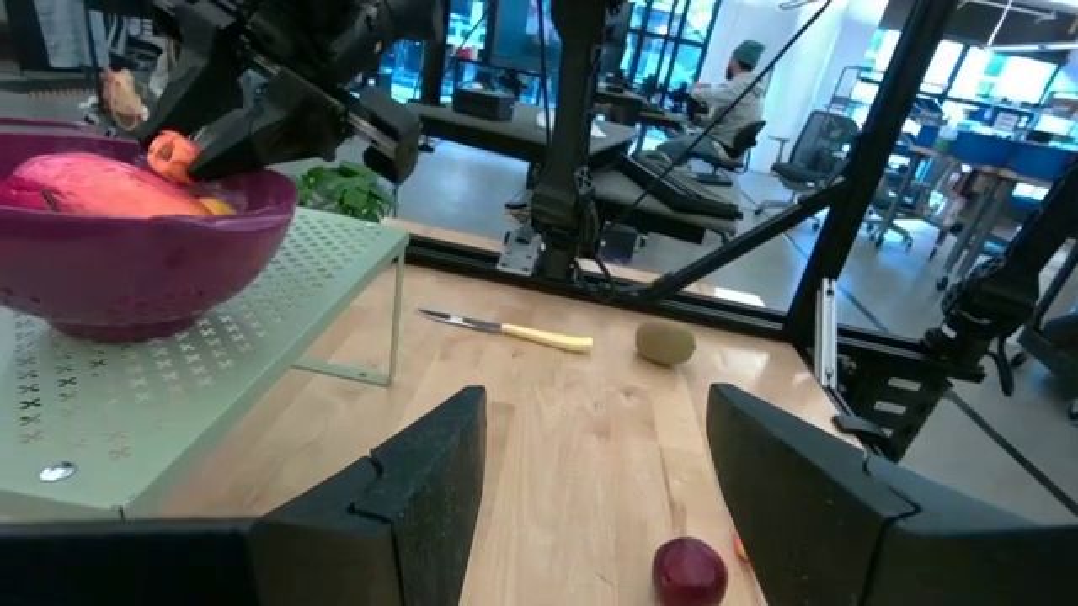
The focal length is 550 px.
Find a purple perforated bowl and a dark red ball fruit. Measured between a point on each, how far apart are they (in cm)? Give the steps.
Purple perforated bowl: at (122, 278), depth ≈ 20.7 cm
Dark red ball fruit: at (691, 578), depth ≈ 34.0 cm
Offset in the image plane ≈ 31.3 cm
Depth offset = 34.0 − 20.7 = 13.3 cm
Distance = √(offset in the image plane² + depth offset²) = √(31.3² + 13.3²) = 34.0 cm
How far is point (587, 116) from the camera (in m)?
0.68
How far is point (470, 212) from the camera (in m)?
3.31
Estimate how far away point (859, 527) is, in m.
0.06
